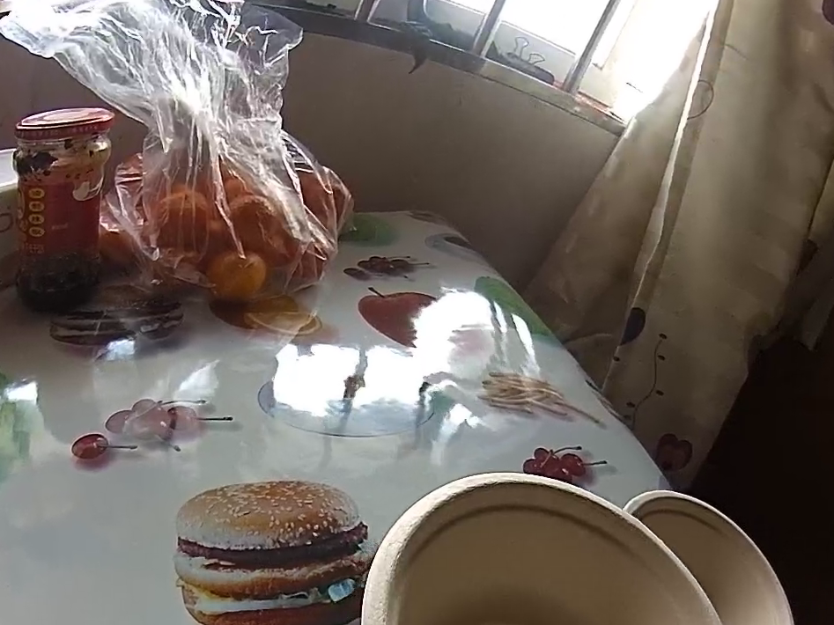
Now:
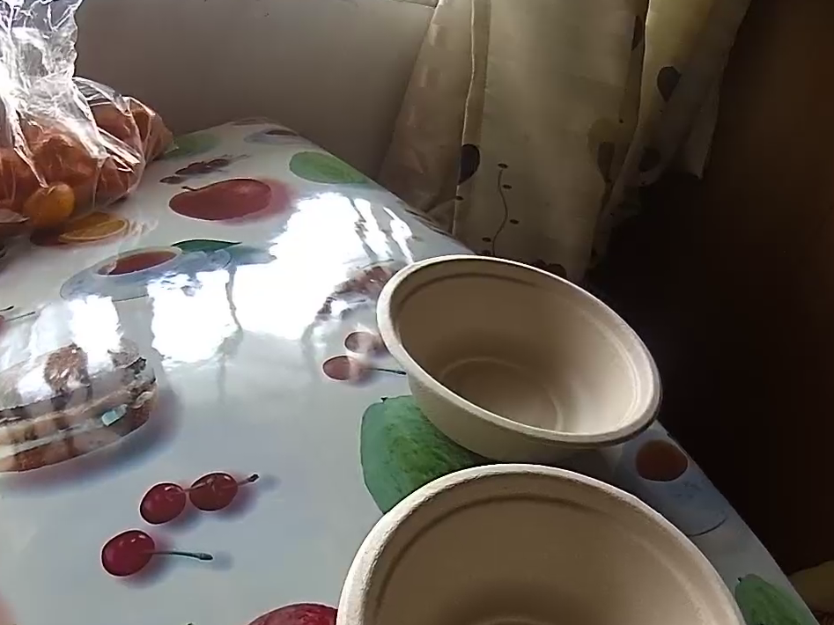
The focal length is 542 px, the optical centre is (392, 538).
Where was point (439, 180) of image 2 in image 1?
[583, 314]
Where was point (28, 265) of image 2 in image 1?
[211, 342]
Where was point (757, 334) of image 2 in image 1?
[831, 513]
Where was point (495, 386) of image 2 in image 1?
hidden
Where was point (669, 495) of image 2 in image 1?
out of view
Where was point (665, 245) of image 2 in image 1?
[765, 409]
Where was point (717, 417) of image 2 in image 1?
hidden
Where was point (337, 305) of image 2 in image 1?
hidden
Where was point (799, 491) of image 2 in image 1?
out of view
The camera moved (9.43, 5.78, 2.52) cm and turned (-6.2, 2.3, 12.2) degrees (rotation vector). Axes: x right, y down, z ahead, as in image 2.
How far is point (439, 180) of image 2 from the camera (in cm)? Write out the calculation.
In image 1: (583, 314)
Lens distortion: too large to triangulate
Estimated depth ≈ 60.6 cm
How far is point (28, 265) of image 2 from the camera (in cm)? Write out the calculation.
In image 1: (211, 342)
Lens distortion: too large to triangulate
Estimated depth ≈ 26.9 cm
